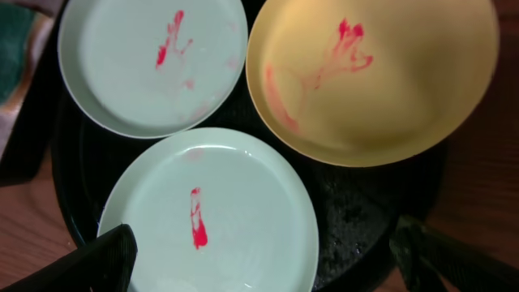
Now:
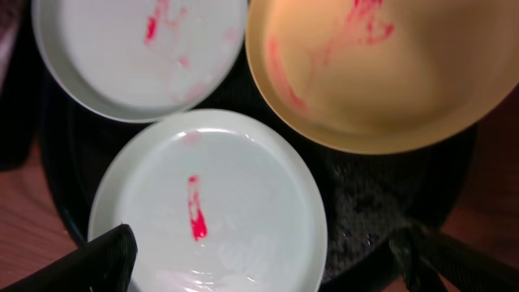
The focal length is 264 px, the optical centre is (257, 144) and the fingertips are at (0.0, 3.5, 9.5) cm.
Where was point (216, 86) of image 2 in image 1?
[218, 107]
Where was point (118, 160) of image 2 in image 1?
[127, 172]
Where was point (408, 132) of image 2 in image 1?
[388, 148]
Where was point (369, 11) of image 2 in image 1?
[352, 45]
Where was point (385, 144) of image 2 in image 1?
[368, 159]
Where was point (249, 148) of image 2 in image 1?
[248, 163]
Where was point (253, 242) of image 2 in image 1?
[250, 250]
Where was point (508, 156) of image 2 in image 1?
[476, 169]
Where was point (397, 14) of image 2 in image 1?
[376, 47]
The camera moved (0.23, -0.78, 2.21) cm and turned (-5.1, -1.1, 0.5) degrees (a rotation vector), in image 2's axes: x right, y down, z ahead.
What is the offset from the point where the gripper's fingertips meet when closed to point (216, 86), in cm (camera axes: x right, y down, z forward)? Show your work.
In image 1: (218, 107)
Lens distortion: small
Corrected for the turn = (218, 107) rotated by (5.1, 1.1, -0.5) degrees = (222, 83)
Shift in x = 222 − 216 = 6 px, too small to triangulate
Estimated depth ≈ 20.7 cm
Right of the camera = (x − centre x) × depth ÷ focal length = (216 − 257) × 20.7 ÷ 264 = -3.2 cm
Down from the camera = (y − centre y) × depth ÷ focal length = (86 − 144) × 20.7 ÷ 264 = -4.5 cm
From the fingertips = (right, down, depth) − fingertips = (-3.2, -4.5, 20.7) − (0.0, 3.5, 9.5) = (-3.2, -8.0, 11.2) cm
Is that point where the fingertips would close? no
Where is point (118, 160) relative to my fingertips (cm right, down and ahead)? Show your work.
In image 1: (127, 172)
Lens distortion: small
Corrected for the turn = (127, 172) rotated by (5.1, 1.1, -0.5) degrees = (134, 149)
Shift in x = 134 − 118 = 16 px
Pixels from centre = 134 − 257 = -123 px
Depth = (focal length × move right − pixels from centre × move ahead) ÷ shift = (264 × 0.23 − (-123) × 2.21) ÷ 16 = (60.72 − (-271.83)) ÷ 16 = 332.55 ÷ 16 = 20.8 cm
Right of the camera = (x − centre x) × depth ÷ focal length = (118 − 257) × 20.8 ÷ 264 = -11.0 cm
Down from the camera = (y − centre y) × depth ÷ focal length = (160 − 144) × 20.8 ÷ 264 = 1.3 cm
From the fingertips = (right, down, depth) − fingertips = (-11.0, 1.3, 20.8) − (0.0, 3.5, 9.5) = (-11.0, -2.2, 11.3) cm
Is that point where the fingertips would close? no
